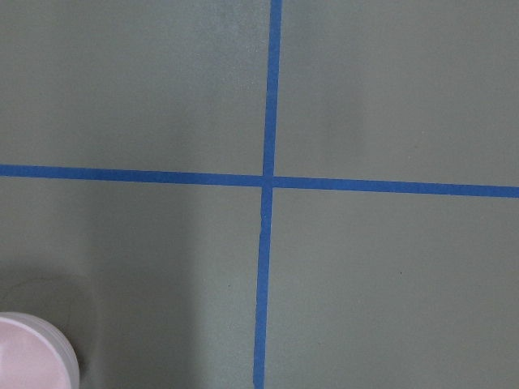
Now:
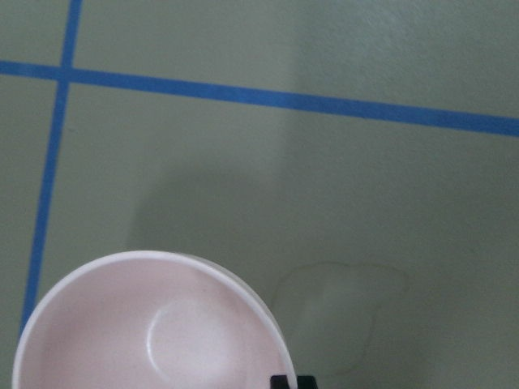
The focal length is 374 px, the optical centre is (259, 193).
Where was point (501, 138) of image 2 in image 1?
[128, 179]
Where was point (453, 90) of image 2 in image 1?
[95, 149]
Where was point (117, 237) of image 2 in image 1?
out of view
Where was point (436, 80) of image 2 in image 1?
[84, 143]
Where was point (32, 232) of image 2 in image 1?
out of view
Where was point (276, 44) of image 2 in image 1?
out of view
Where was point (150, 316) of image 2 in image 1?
out of view
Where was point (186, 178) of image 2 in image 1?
out of view
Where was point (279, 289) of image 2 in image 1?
out of view
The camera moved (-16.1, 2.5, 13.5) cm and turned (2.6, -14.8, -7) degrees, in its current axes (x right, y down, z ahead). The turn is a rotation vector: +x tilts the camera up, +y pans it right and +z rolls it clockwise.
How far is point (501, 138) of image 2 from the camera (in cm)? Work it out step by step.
In image 1: (128, 179)
Lens distortion: small
With the camera's turn undone = (128, 179) rotated by (-2.6, 14.8, 7) degrees = (231, 187)
Parallax in x = 231 - 501 = -270 px
Pixels from centre = 231 - 259 = -28 px
Depth = (focal length * move right - pixels from centre * move ahead) / parallax = (374 * (-16.1) - (-28) * 13.5) / (-270) = (-6021.4 - (-378)) / (-270) = -5643.4 / (-270) = 20.9 cm
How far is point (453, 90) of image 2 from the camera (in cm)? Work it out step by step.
In image 1: (95, 149)
Lens distortion: small
With the camera's turn undone = (95, 149) rotated by (-2.6, 14.8, 7) degrees = (206, 156)
Parallax in x = 206 - 453 = -247 px
Pixels from centre = 206 - 259 = -53 px
Depth = (focal length * move right - pixels from centre * move ahead) / parallax = (374 * (-16.1) - (-53) * 13.5) / (-247) = (-6021.4 - (-715.5)) / (-247) = -5305.9 / (-247) = 21.5 cm
